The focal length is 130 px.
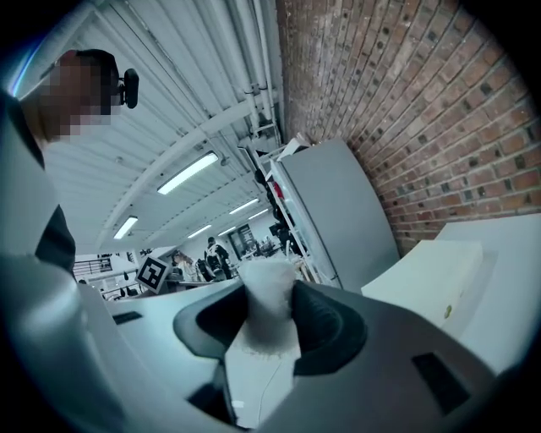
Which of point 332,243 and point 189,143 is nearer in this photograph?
point 332,243

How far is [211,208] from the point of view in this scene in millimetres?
3781

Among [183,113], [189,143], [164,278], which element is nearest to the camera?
[164,278]

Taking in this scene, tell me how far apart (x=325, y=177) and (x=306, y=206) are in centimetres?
23.1

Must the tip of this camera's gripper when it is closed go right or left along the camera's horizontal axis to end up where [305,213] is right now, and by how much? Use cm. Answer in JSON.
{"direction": "right", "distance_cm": 19.9}

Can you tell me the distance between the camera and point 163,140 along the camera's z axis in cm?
136.7

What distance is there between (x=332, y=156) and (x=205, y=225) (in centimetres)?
424.1

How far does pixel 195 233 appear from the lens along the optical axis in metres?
3.887

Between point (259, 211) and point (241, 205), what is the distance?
61.1cm

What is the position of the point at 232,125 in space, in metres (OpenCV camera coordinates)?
(-0.658, -1.503, 1.777)

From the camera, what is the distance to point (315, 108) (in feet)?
3.004

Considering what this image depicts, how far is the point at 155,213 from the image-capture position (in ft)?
8.664

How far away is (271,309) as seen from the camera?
83 millimetres

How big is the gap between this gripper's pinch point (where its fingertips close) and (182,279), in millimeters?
265

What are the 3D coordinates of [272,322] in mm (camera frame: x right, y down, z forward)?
(0, 83, 83)

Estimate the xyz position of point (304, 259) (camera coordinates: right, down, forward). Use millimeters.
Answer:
(329, 437, 1258)

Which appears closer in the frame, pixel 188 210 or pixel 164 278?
pixel 164 278

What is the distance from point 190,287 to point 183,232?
4.819m

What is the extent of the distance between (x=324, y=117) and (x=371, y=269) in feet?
4.071

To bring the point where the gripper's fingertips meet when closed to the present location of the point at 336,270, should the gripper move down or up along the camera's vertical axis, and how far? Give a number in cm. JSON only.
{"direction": "down", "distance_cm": 27.1}

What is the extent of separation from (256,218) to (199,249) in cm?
221.4

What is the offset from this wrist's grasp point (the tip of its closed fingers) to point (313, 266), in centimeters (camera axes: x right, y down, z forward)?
(41.2, 45.0, 109.6)

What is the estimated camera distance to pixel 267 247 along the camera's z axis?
13.323ft

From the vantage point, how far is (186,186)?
8.335ft

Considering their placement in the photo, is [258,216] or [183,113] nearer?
[183,113]

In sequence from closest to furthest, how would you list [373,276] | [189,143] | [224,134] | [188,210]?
[373,276] → [189,143] → [224,134] → [188,210]

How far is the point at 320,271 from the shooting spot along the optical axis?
967mm
